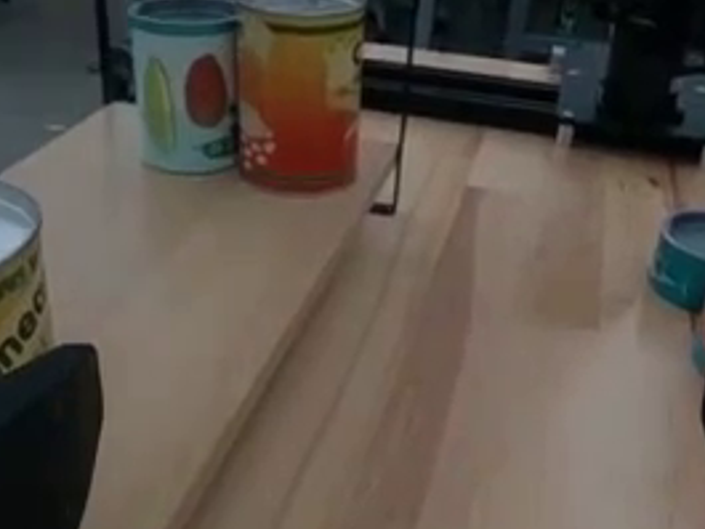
### Judge whether the surface at (198, 442) lies more than 21 cm away from the camera.
Yes

### For this image, determine the depth of the surface at (27, 482). [cm]
8.5 cm

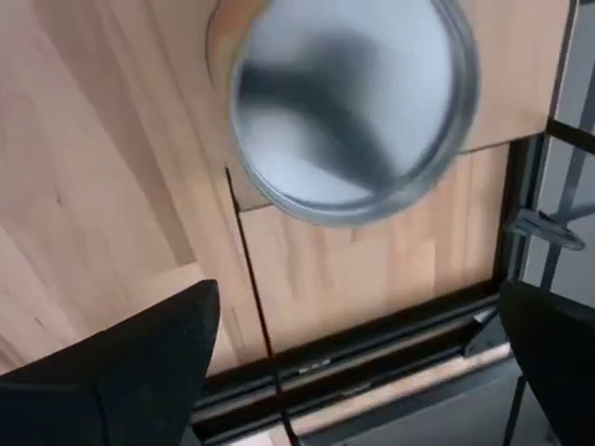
### Judge whether the surface at (451, 243) lies more than 20 cm away from the camera.
Yes

### For this image, determine the depth of the surface at (453, 368). [cm]
43.4 cm

